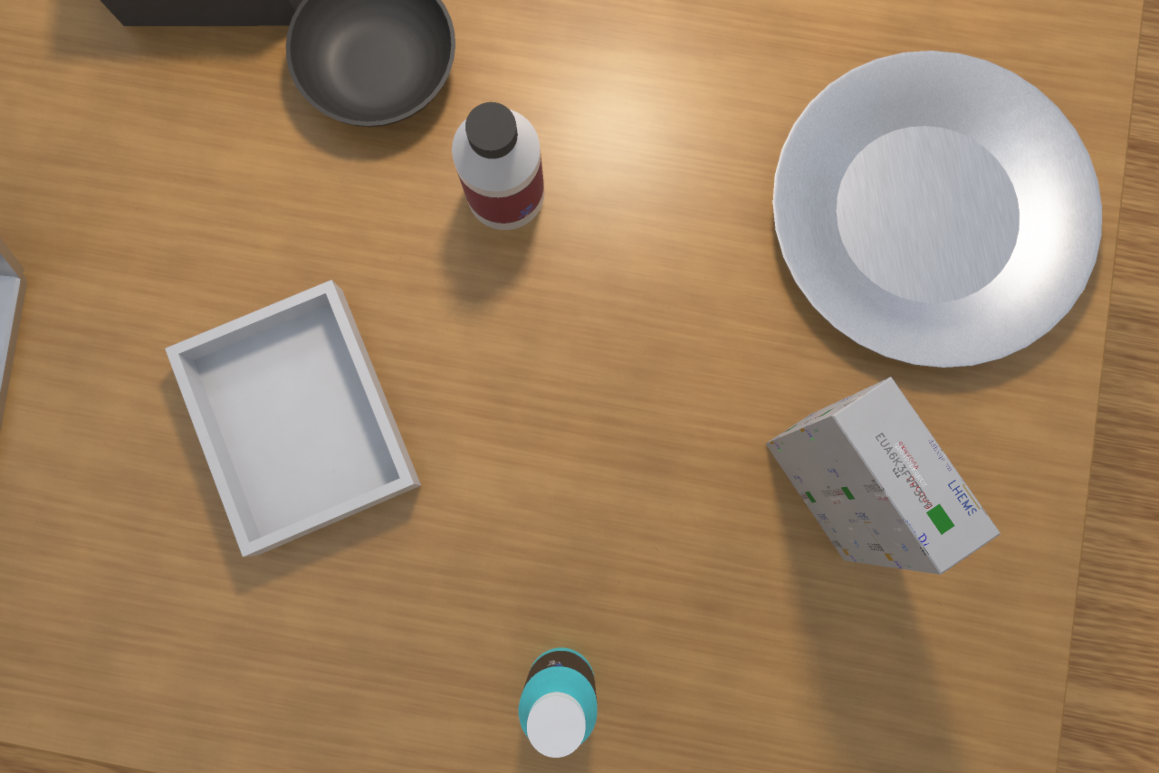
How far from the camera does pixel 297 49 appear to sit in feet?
2.153

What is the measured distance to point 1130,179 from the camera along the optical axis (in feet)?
4.514

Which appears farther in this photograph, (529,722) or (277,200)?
(277,200)

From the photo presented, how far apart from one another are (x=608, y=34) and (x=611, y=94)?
0.046 meters

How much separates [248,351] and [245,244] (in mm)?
77

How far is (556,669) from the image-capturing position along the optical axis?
1.737 ft

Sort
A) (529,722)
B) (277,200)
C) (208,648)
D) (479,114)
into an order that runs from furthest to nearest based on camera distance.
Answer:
(277,200) → (208,648) → (479,114) → (529,722)

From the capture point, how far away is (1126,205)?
1370 millimetres

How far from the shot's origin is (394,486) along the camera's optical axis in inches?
23.91

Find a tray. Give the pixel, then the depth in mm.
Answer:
[292, 418], 639 mm

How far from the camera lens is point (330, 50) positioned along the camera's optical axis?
2.210 feet

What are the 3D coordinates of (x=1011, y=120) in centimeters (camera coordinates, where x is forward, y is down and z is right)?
(65.9, -18.6, 30.2)

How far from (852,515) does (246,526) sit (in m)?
0.379

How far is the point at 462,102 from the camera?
0.674m

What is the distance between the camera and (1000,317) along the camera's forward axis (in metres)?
0.639

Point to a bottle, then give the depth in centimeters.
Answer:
[559, 702], 48.4 centimeters

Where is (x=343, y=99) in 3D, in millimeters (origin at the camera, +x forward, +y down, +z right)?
(668, -203, -167)

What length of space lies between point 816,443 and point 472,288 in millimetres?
263

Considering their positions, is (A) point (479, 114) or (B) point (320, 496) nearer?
(A) point (479, 114)
